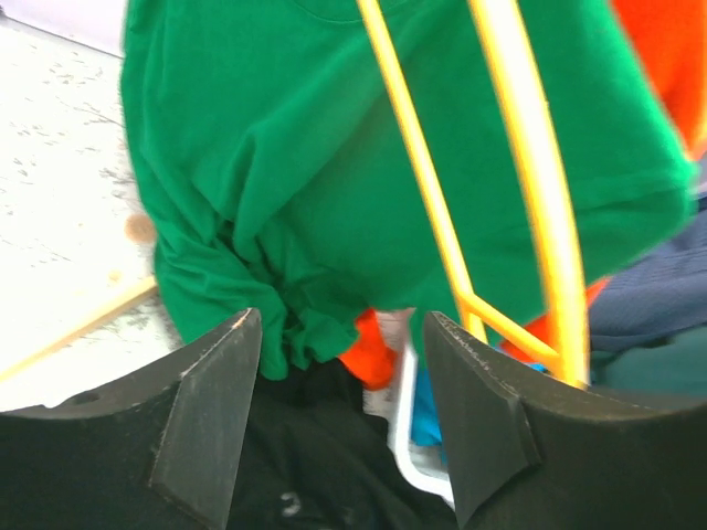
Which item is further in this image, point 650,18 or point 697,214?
point 697,214

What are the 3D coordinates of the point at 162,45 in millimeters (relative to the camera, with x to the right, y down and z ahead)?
(-137, -169, 324)

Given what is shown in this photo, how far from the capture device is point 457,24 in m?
0.24

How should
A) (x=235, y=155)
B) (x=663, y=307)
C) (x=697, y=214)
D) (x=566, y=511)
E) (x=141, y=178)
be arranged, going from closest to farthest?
(x=566, y=511), (x=235, y=155), (x=141, y=178), (x=663, y=307), (x=697, y=214)

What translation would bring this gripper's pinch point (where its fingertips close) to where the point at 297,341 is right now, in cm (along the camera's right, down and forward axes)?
(-5.1, 6.4, 33.7)

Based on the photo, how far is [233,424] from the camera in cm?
11.8

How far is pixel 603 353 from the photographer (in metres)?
0.63

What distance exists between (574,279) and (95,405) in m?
0.13

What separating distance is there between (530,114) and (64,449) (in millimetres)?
127

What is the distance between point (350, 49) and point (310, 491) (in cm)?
41.9

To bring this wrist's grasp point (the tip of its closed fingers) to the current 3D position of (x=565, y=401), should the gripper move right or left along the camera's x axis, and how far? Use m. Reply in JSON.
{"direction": "right", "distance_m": 0.039}

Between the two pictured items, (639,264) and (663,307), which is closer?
(663,307)

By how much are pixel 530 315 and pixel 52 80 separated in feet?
2.08

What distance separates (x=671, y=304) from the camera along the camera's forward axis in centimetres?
50.3

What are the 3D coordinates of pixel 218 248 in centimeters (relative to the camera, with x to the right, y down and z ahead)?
(-13.6, -2.1, 46.4)

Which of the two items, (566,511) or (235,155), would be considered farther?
(235,155)

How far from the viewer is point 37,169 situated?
1.654 feet

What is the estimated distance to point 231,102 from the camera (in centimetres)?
33.1

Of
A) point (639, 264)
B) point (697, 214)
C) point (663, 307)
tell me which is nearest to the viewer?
point (663, 307)

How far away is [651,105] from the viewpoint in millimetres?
188

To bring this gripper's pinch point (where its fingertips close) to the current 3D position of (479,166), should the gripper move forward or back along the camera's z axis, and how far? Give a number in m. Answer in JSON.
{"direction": "forward", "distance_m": 0.139}

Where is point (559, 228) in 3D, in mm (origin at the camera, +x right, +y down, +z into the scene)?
(62, -12, 124)

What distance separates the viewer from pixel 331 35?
27.0 centimetres

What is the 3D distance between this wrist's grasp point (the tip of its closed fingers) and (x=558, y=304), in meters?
0.07

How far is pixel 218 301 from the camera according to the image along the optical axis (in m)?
0.45

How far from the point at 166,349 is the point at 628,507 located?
1.625ft

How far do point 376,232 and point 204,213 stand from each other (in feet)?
0.55
